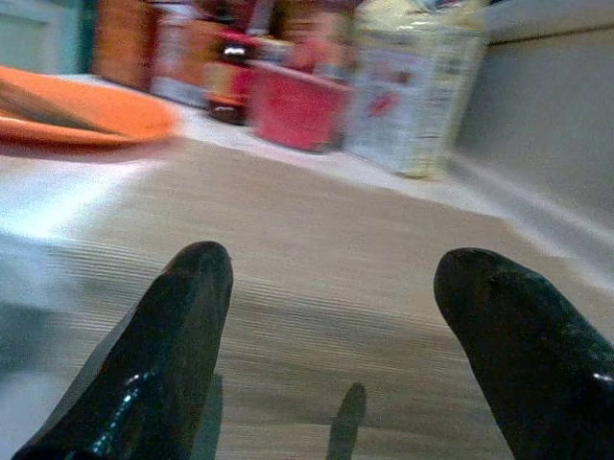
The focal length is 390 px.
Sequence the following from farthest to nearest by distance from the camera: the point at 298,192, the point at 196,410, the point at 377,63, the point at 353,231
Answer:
the point at 377,63
the point at 298,192
the point at 353,231
the point at 196,410

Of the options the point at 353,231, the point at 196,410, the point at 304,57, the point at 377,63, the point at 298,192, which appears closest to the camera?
the point at 196,410

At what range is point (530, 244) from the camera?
334mm

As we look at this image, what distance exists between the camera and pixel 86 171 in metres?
0.225

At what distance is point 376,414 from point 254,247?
10.2 cm

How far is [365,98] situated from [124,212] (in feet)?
1.337

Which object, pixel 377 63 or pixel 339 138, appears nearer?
pixel 377 63

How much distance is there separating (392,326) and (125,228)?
0.425 feet

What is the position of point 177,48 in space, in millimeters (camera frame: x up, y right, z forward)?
(244, -176, 523)

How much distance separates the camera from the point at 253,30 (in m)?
0.524

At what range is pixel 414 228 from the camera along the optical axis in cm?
29.3

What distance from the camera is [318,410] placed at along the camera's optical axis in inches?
7.47

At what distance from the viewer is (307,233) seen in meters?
0.229

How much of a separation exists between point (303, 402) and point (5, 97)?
317mm

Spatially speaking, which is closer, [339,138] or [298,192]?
[298,192]

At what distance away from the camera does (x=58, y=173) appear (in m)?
0.212

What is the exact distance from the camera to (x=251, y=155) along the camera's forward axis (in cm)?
37.0

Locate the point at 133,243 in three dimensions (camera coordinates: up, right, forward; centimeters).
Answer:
(-0.7, -7.5, 16.7)

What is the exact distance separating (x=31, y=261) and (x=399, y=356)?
6.41 inches

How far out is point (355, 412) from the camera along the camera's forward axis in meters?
0.191

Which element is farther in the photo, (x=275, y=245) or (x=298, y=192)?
(x=298, y=192)

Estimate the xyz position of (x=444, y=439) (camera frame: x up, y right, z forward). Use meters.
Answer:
(-0.110, 0.071, 0.199)

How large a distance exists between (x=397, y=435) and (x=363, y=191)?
21.6 centimetres
